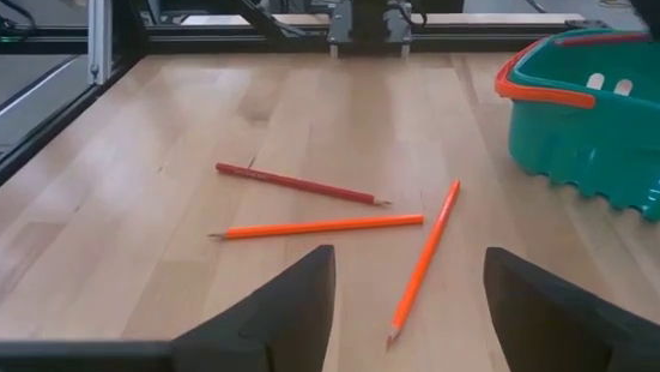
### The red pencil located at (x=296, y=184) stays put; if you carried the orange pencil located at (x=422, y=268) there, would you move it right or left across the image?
left

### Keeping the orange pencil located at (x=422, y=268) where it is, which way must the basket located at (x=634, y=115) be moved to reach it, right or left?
left

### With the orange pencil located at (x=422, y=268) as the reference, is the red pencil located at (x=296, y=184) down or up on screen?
up

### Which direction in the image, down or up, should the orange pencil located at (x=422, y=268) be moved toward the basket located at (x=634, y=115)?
up

